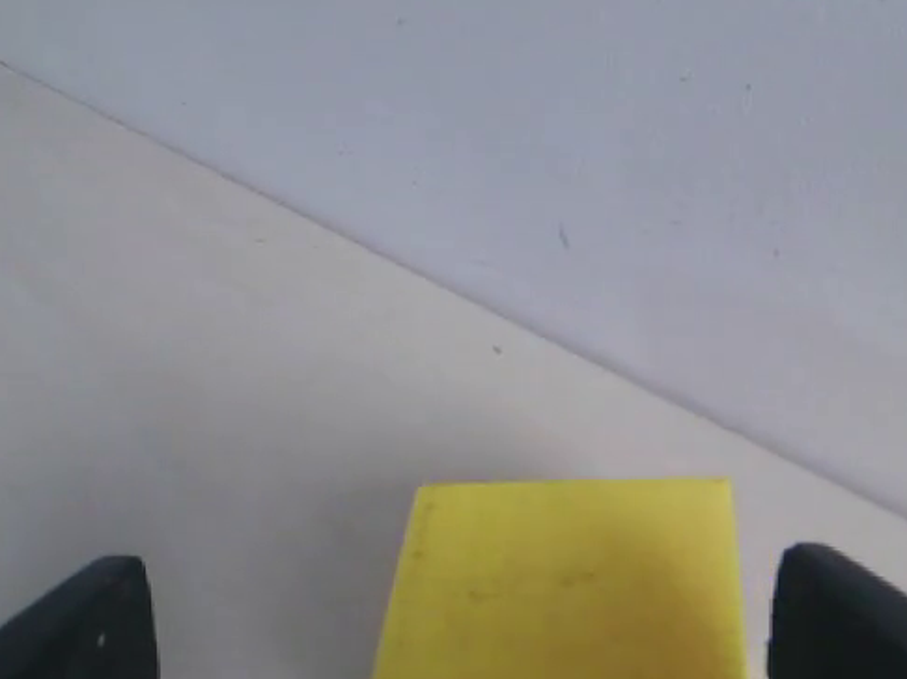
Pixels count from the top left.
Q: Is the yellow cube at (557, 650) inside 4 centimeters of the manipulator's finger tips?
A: yes
